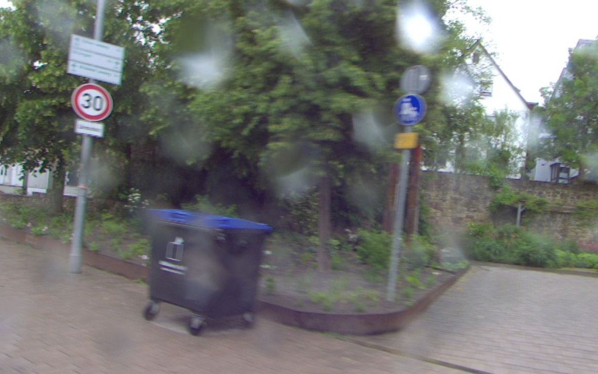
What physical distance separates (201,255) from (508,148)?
34113 mm

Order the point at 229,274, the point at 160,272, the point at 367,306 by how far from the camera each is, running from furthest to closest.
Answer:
1. the point at 367,306
2. the point at 160,272
3. the point at 229,274

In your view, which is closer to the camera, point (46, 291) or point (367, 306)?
point (367, 306)

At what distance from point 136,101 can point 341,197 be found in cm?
961

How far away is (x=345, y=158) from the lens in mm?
7670

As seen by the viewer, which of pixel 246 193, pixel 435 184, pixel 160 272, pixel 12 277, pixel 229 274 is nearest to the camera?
pixel 229 274

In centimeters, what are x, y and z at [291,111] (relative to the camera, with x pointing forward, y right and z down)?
(776, -10, -108)

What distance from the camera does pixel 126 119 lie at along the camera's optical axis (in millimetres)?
13624

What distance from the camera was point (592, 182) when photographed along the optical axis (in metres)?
30.4

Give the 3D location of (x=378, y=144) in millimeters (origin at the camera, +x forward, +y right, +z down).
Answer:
(7489, 1174, -600)

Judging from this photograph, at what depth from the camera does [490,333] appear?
22.0ft

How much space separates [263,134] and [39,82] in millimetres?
7315

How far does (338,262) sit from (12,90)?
899cm

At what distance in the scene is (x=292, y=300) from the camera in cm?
682

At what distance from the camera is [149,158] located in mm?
19578

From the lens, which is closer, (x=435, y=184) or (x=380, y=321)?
(x=380, y=321)

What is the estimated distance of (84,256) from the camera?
950 cm

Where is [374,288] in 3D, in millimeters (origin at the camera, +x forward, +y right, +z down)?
(8155, 1245, 1610)

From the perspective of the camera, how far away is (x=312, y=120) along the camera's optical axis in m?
7.36

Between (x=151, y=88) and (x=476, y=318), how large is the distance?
8670mm

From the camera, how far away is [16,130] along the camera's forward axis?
13198 mm

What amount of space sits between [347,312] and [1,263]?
6361 mm

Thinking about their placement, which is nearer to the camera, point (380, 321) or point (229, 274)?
point (229, 274)
